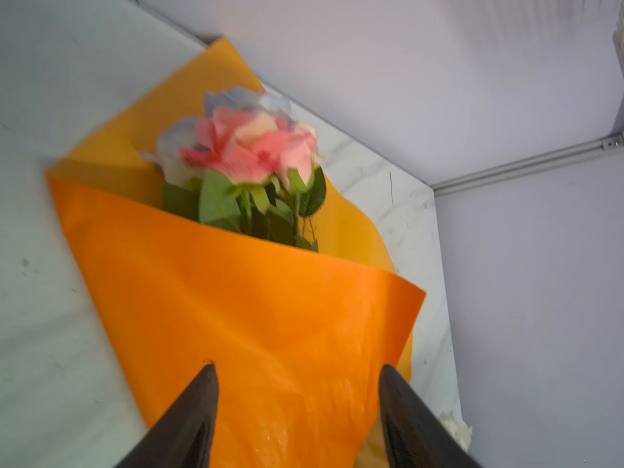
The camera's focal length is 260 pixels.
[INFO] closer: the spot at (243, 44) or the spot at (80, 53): The spot at (80, 53)
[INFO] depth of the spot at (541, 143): 60 cm
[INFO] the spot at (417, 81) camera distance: 39 cm
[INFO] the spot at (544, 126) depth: 54 cm
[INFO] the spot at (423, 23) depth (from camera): 30 cm
